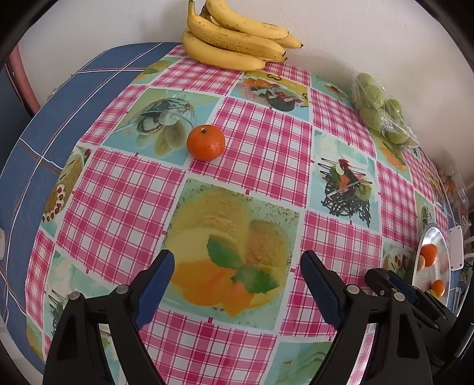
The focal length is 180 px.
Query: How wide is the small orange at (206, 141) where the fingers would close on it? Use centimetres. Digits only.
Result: 3.6
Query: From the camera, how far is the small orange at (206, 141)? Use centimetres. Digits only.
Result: 15.5
